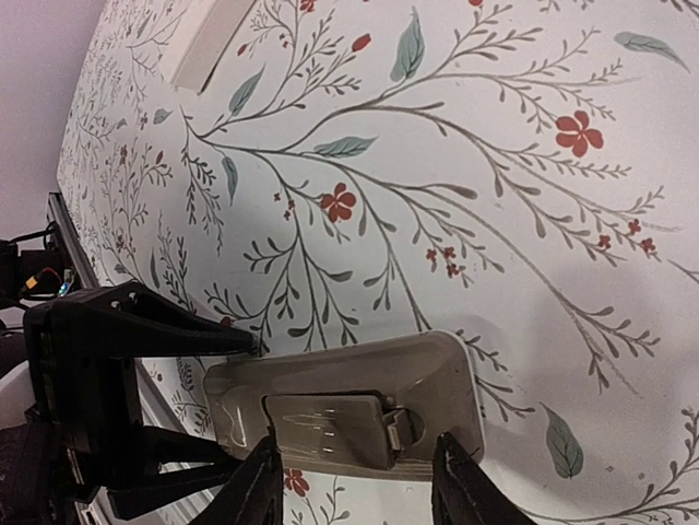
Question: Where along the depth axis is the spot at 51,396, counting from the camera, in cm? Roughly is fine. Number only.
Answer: 12

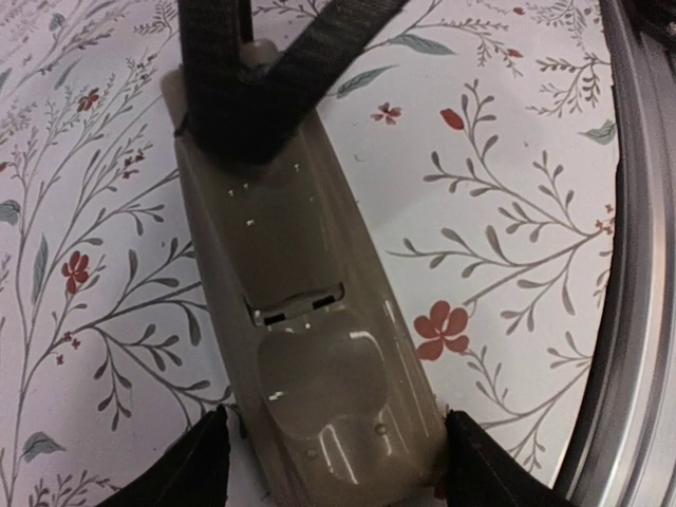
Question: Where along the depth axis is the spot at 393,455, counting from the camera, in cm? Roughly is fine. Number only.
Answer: 8

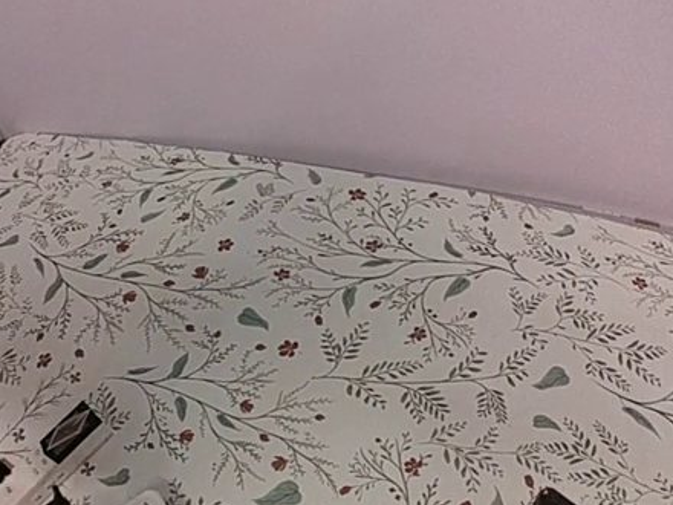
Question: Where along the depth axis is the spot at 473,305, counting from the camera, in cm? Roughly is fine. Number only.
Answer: 44

